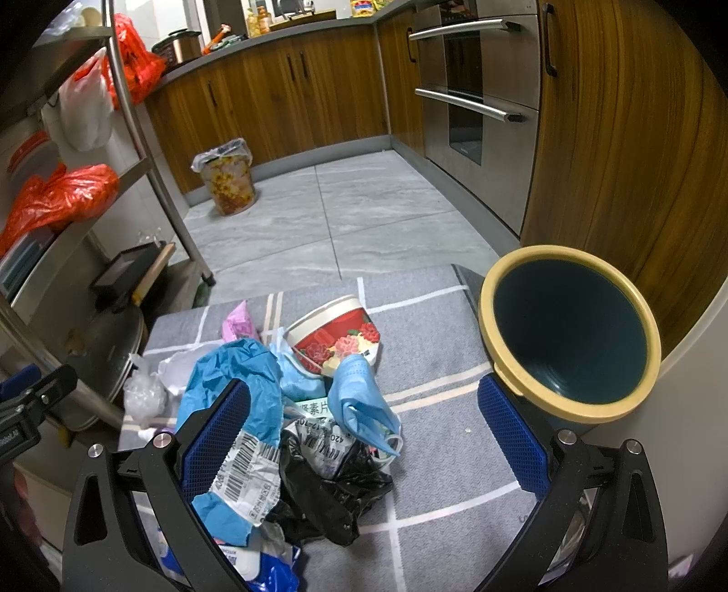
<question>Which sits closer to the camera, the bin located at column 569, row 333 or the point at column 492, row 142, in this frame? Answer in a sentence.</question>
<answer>Comparing the bin located at column 569, row 333 with the point at column 492, row 142, the nearer to the camera is the bin located at column 569, row 333.</answer>
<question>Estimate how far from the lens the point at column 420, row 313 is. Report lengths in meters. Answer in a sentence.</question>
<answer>The estimated depth of the point at column 420, row 313 from the camera is 0.338 metres.</answer>
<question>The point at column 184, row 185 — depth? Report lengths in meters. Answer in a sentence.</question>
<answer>The camera depth at the point at column 184, row 185 is 1.243 metres.</answer>
